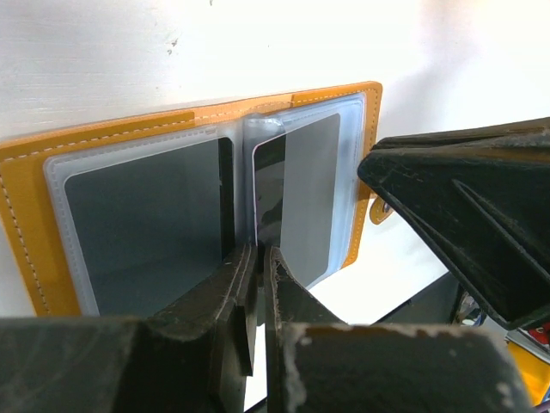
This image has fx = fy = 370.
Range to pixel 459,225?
approx. 0.138 m
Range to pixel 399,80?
approx. 0.189 m
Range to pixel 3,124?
approx. 0.091 m
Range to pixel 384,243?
approx. 0.245 m
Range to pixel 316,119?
approx. 0.156 m
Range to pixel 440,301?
approx. 0.364 m
